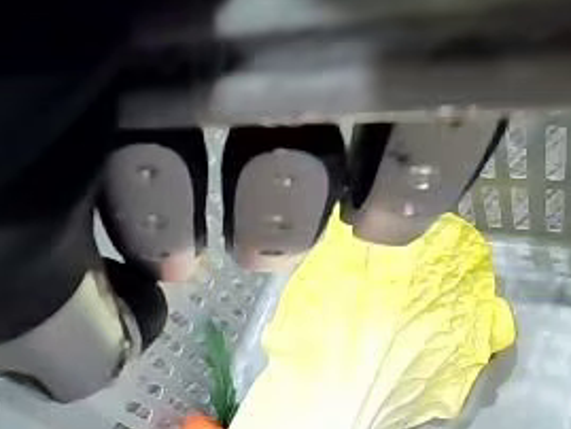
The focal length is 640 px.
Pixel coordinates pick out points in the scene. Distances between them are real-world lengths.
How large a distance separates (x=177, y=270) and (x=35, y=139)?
49 mm

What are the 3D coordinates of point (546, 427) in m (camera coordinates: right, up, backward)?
(0.116, -0.097, -0.302)

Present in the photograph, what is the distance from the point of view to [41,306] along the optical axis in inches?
3.08

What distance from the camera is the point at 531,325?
12.71 inches

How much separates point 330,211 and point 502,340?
0.232 metres

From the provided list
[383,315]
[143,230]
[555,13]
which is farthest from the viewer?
[383,315]

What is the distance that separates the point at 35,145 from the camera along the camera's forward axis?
0.205 ft

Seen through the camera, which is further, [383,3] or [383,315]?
[383,315]

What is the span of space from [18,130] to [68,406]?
22.6 cm

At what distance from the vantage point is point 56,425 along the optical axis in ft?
0.826

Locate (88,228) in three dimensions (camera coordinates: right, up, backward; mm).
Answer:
(-25, -2, -79)

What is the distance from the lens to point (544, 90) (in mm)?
65

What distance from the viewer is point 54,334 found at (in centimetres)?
8.5

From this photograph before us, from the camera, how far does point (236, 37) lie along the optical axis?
0.068 m

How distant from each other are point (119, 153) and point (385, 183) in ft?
0.136

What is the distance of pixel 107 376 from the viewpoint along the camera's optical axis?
0.336 ft

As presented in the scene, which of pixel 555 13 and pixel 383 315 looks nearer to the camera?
pixel 555 13

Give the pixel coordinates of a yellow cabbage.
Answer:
(357, 374)
